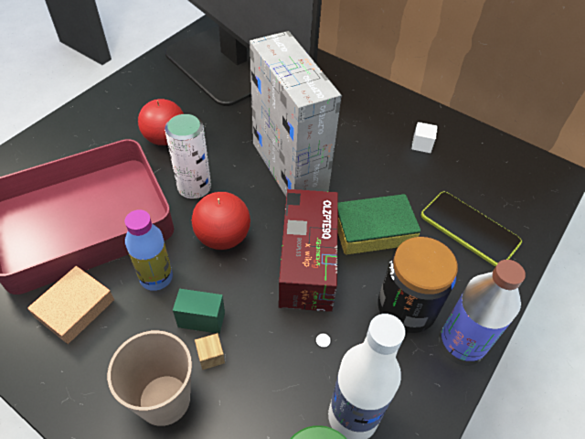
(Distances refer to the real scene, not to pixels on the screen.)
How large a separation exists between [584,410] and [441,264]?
939 millimetres

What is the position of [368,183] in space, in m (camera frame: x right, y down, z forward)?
(0.125, -0.059, 0.859)

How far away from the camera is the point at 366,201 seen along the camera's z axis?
787 millimetres

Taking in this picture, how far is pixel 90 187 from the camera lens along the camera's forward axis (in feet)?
2.72

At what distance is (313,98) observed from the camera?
672 mm

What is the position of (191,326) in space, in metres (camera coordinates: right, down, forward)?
(-0.132, 0.140, 0.683)

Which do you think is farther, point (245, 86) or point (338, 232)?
point (245, 86)

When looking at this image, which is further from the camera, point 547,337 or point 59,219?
point 547,337

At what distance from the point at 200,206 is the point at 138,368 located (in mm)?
231

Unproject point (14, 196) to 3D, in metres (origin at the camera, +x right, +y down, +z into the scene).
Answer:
(-0.430, -0.036, 0.810)

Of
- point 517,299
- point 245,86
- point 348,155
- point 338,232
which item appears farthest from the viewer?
point 245,86

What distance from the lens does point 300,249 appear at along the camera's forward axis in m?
0.69

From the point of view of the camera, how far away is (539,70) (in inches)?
35.80

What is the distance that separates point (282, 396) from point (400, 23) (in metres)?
0.74

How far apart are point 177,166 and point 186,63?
0.34m

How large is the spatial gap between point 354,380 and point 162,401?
0.26 meters

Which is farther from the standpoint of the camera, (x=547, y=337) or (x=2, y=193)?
(x=547, y=337)

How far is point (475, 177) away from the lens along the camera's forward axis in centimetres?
87.4

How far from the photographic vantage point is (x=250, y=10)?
870 millimetres

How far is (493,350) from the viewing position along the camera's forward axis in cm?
68.6

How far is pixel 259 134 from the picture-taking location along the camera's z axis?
85.7 cm

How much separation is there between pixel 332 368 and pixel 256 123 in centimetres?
40.6

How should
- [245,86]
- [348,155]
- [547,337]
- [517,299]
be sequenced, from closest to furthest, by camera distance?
[517,299] → [348,155] → [245,86] → [547,337]
